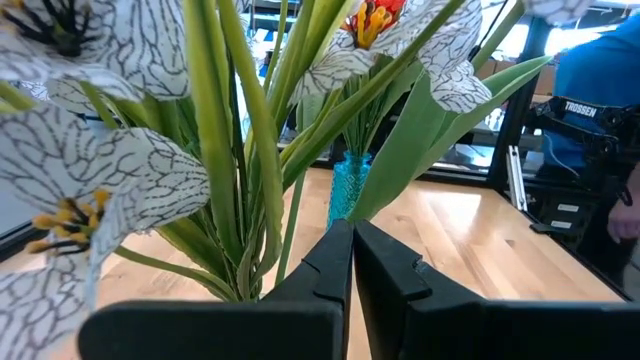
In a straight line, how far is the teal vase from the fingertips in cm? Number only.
29.9

